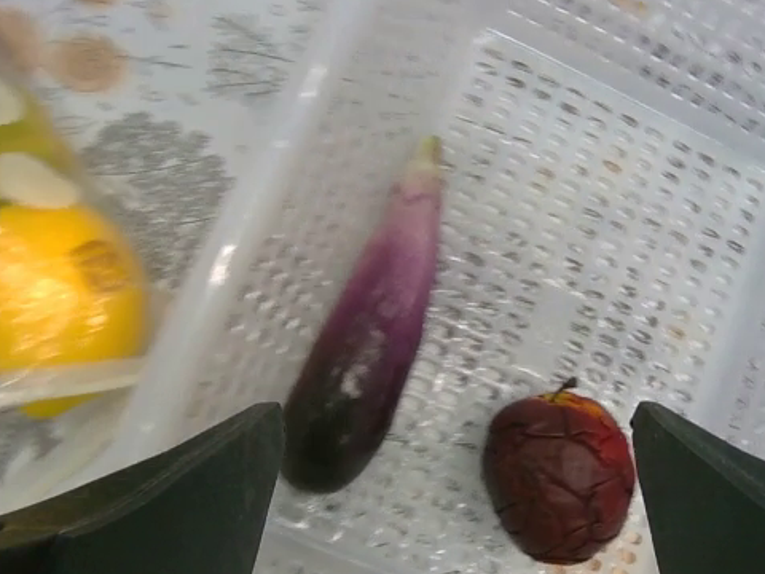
### To back off from the yellow lemon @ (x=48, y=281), should the gripper head right or left in the camera's view?
right

### If this photo were flipped left-to-right, would the purple eggplant be to the right or left of the dark red fruit @ (x=558, y=464)?
right

### Working left-to-right across the frame, which of the dark red fruit @ (x=558, y=464) and the yellow lemon gets handled last, the dark red fruit @ (x=558, y=464) or the yellow lemon?
the dark red fruit

### Were the photo reflected across its horizontal midline, where would the white basket @ (x=710, y=142) end up, left or right?
right

### Suppose the white basket @ (x=710, y=142) and a cup placed at the exact middle of the image trade positions. Which way does the cup travel, left or right?
right

